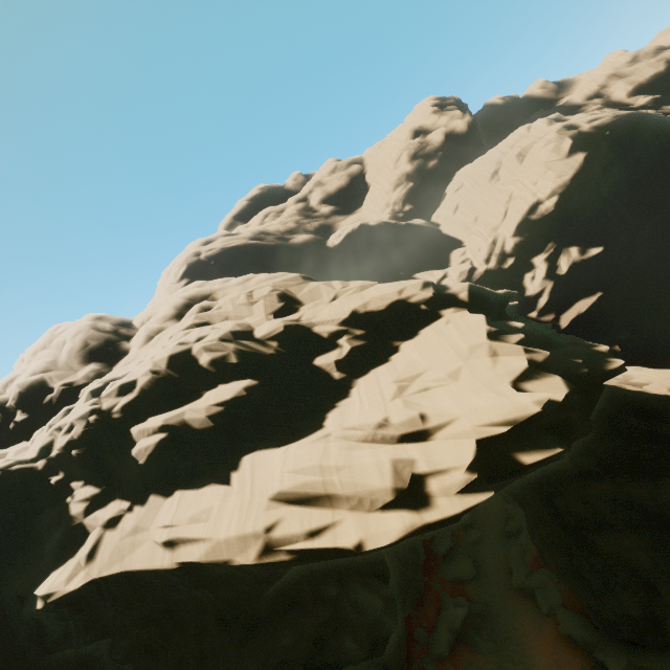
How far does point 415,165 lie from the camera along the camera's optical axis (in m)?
69.1

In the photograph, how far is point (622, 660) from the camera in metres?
14.3

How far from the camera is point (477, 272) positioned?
53375mm

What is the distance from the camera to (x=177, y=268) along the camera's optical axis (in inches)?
2603

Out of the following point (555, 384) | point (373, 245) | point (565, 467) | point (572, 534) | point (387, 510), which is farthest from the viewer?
point (373, 245)

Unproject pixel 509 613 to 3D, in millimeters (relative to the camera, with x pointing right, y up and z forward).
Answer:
(10796, -17281, 20750)

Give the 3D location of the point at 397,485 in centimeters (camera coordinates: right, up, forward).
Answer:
(158, -381, 850)

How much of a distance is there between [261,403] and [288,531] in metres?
5.35

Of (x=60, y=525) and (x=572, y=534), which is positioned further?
(x=572, y=534)

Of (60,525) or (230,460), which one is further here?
(60,525)

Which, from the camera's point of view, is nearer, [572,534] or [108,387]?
[108,387]

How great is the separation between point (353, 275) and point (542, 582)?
5257cm

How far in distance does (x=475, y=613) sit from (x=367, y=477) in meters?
20.9

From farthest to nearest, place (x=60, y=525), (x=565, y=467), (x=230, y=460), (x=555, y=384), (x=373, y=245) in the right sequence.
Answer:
(x=373, y=245), (x=565, y=467), (x=60, y=525), (x=230, y=460), (x=555, y=384)

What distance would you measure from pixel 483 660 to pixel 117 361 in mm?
27807

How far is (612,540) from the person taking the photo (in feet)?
52.4

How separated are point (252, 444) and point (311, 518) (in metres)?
4.06

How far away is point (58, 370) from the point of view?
851 inches

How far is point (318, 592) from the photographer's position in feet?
42.5

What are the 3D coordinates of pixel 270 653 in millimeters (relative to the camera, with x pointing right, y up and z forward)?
(-2170, -10742, 11289)

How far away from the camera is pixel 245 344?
1512cm

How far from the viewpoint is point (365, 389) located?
1253cm

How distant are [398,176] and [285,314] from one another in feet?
203
